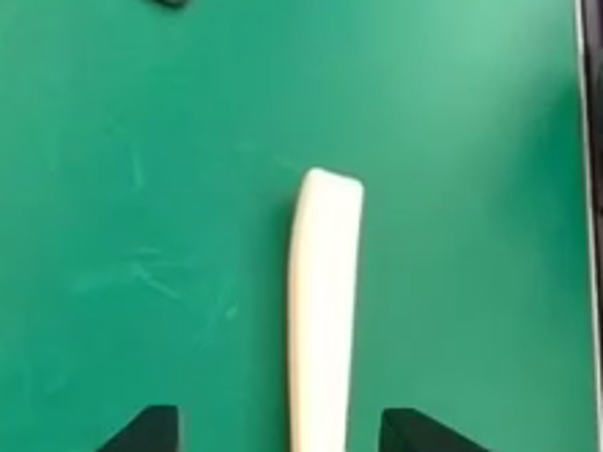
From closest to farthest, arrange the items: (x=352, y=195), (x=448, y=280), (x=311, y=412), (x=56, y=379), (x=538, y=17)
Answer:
(x=56, y=379), (x=311, y=412), (x=352, y=195), (x=448, y=280), (x=538, y=17)

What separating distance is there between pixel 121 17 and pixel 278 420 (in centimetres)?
12.8

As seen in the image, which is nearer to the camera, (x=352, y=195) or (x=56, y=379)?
(x=56, y=379)

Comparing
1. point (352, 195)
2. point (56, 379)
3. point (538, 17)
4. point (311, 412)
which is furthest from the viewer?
point (538, 17)

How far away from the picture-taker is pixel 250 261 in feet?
0.83

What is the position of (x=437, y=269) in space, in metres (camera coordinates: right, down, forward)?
(0.042, 0.014, 0.287)

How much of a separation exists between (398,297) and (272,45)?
0.297 ft

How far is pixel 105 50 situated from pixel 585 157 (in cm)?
18.5

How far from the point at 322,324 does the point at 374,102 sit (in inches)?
3.72

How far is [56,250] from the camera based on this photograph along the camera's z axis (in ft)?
0.73

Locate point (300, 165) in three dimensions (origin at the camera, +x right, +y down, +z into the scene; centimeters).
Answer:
(-0.1, -1.8, 27.6)

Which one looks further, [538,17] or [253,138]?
[538,17]

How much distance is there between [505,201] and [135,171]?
0.14m

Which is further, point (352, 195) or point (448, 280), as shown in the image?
point (448, 280)

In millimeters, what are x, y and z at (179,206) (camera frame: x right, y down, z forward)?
(-35, -5, 248)

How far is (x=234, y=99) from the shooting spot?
0.901 feet

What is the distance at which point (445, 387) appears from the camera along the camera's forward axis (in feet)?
0.88

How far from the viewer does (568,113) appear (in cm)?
35.3

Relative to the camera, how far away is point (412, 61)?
1.057 ft

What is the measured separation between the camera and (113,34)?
10.36 inches

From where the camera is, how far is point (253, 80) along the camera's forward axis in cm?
28.2

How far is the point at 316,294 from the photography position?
0.24 metres

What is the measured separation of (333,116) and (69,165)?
9.3 centimetres
